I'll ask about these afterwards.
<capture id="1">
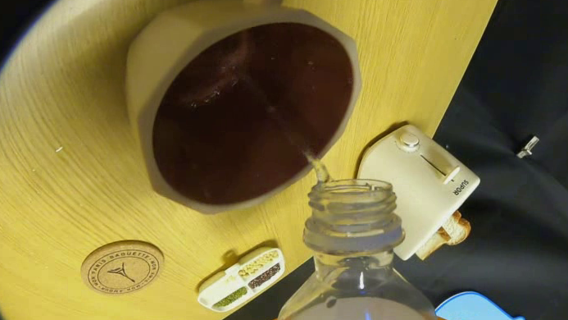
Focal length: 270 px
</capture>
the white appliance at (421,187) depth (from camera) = 31.1 cm
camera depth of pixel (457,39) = 32.4 cm
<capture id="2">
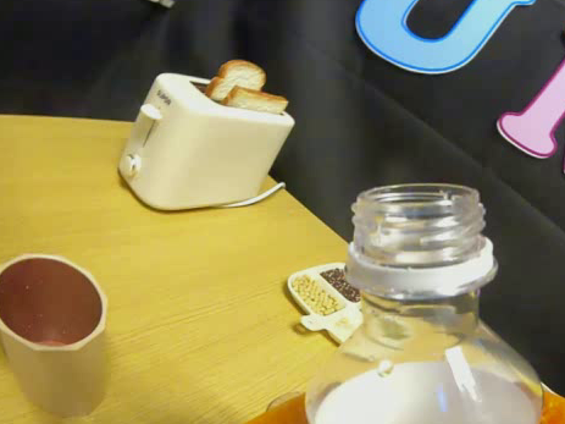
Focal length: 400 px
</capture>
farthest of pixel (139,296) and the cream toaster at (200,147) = the cream toaster at (200,147)
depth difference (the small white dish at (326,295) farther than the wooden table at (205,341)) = 12.0 cm
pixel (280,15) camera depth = 81.1 cm
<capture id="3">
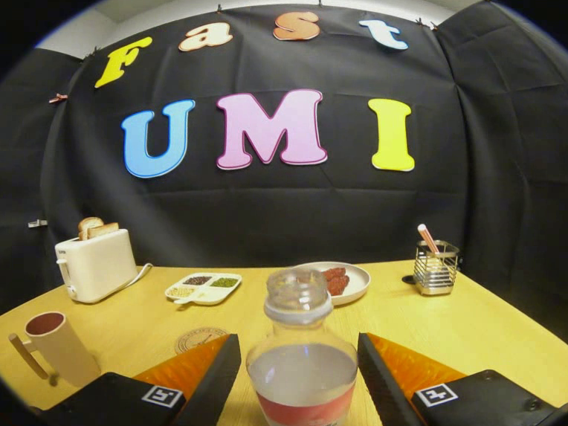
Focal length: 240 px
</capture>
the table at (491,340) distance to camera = 19.7 cm
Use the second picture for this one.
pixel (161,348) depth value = 33.2 cm
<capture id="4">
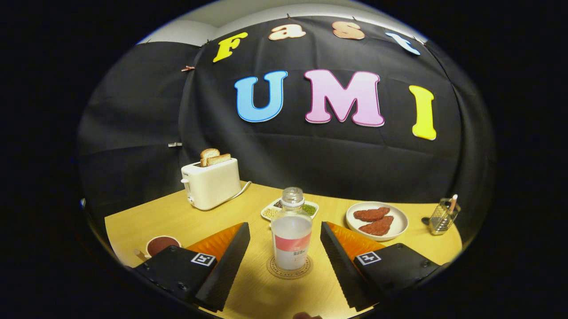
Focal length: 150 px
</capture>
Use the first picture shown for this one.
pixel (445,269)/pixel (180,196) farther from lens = pixel (445,269)
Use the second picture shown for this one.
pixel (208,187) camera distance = 55.2 cm
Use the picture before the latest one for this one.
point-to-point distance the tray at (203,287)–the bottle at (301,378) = 43.8 cm
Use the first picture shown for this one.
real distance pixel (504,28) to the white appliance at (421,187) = 85.6 cm
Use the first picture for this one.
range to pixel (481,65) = 73.9 cm
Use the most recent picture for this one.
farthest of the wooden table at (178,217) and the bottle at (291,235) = the wooden table
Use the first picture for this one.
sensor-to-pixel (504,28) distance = 59.0 cm
